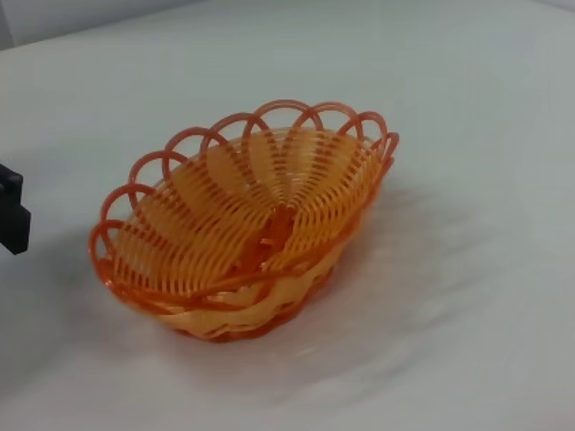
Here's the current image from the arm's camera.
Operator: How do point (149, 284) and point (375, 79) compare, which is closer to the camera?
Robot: point (149, 284)
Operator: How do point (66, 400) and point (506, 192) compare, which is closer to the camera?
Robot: point (66, 400)
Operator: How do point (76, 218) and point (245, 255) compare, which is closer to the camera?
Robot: point (245, 255)
